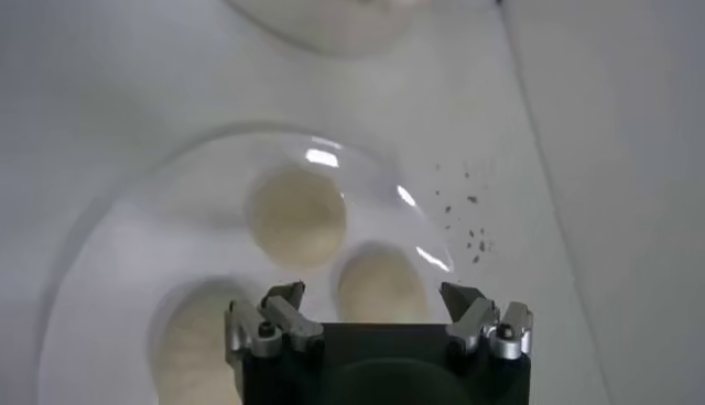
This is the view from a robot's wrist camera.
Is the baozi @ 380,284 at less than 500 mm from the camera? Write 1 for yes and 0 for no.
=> 1
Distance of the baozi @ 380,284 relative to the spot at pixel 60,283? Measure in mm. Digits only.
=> 235
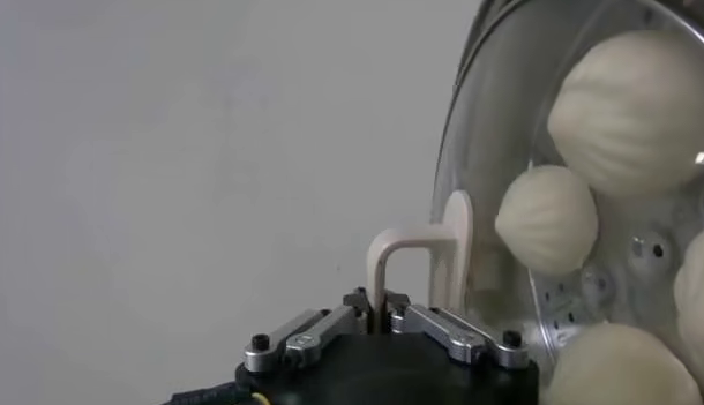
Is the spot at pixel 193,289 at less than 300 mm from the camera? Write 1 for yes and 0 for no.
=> 0
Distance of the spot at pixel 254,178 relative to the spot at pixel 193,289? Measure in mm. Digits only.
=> 184
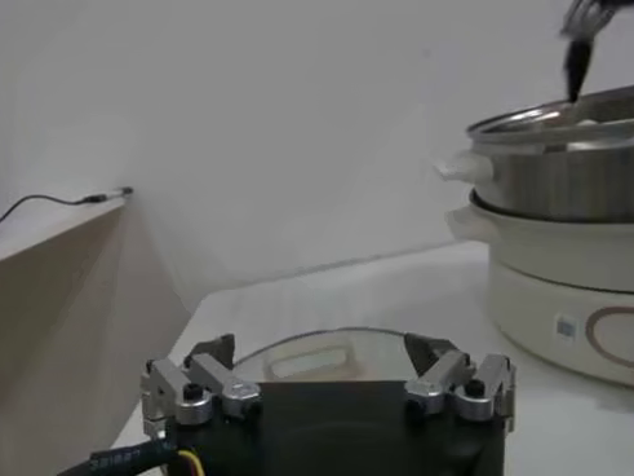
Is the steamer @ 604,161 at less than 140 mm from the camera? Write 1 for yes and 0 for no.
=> 0
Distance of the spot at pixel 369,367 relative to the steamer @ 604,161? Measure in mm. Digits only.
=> 285
